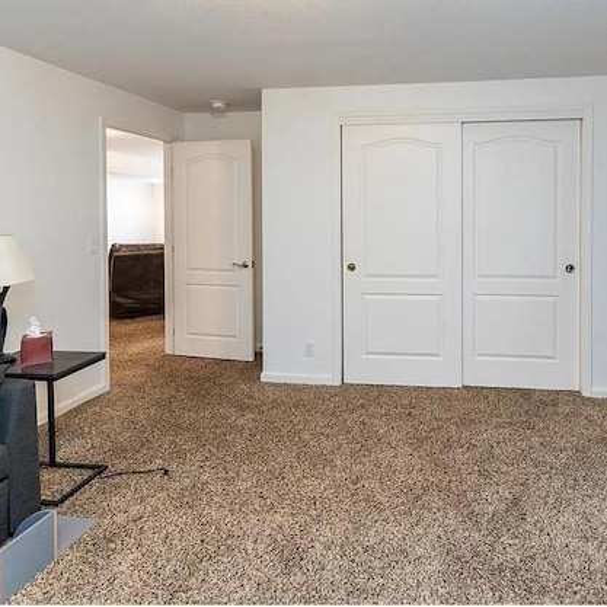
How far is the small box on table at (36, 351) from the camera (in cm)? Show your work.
Endpoints: (42, 332), (42, 364)
Actual span ≈ 16.7 cm
Span in pixels = 364 - 332 = 32 px
Focal length ≈ 610 px
Distance from the camera = focal length · actual span / span in pixels = 610 · 16.7 / 32 = 318.3 cm
